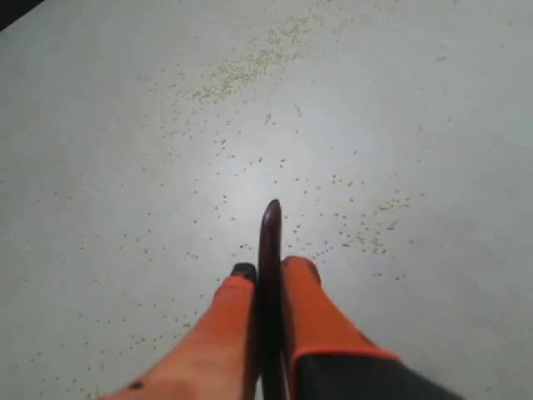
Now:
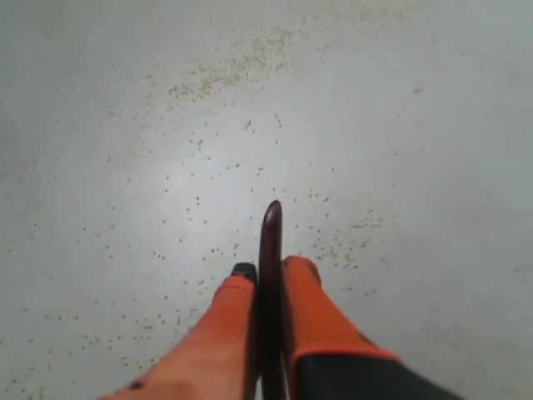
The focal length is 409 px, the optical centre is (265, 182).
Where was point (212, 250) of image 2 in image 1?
[241, 245]
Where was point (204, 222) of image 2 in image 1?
[232, 218]
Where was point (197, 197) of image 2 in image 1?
[224, 195]
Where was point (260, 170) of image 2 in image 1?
[282, 162]
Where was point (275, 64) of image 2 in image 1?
[291, 54]
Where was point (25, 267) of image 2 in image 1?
[76, 277]
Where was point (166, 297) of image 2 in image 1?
[201, 295]
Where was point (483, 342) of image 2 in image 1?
[524, 318]
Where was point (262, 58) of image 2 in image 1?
[279, 50]
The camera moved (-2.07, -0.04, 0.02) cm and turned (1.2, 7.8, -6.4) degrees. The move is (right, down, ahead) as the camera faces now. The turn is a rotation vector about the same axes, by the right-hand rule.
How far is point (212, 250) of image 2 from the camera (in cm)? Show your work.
In image 1: (241, 245)
Lens distortion: small
Without the rotation = (241, 245) rotated by (-1.2, -7.8, 6.4) degrees = (177, 249)
Shift in x = 177 - 212 = -35 px
Pixels from centre = 177 - 265 = -88 px
Depth = (focal length * move right - pixels from centre * move ahead) / shift = (409 * (-2.07) - (-88) * 0.02) / (-35) = (-846.63 - (-1.76)) / (-35) = -844.87 / (-35) = 24.1 cm
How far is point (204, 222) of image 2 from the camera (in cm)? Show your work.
In image 1: (232, 218)
Lens distortion: small
Without the rotation = (232, 218) rotated by (-1.2, -7.8, 6.4) degrees = (171, 220)
Shift in x = 171 - 204 = -33 px
Pixels from centre = 171 - 265 = -94 px
Depth = (focal length * move right - pixels from centre * move ahead) / shift = (409 * (-2.07) - (-94) * 0.02) / (-33) = (-846.63 - (-1.88)) / (-33) = -844.75 / (-33) = 25.6 cm
